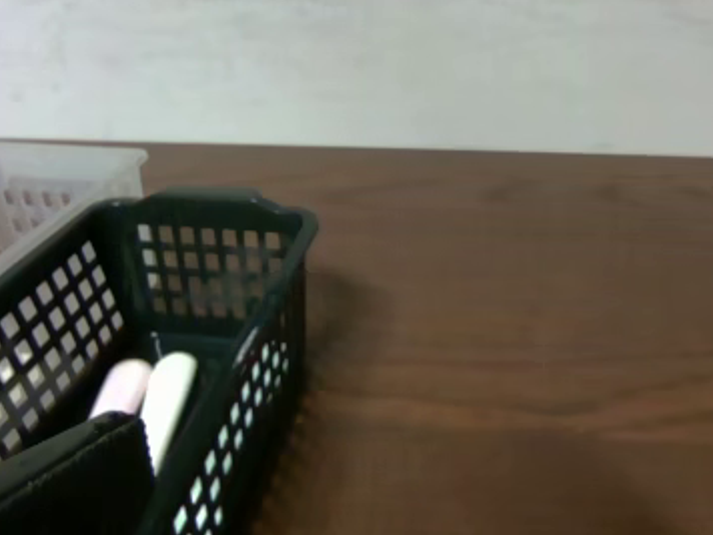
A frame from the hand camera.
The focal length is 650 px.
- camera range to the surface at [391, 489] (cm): 30.1
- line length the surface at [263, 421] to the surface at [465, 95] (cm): 37.1
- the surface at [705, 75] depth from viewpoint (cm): 51.9
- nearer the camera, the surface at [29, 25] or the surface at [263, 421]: surface at [263, 421]
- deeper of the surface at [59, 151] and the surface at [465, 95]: surface at [465, 95]
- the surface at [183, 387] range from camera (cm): 35.4
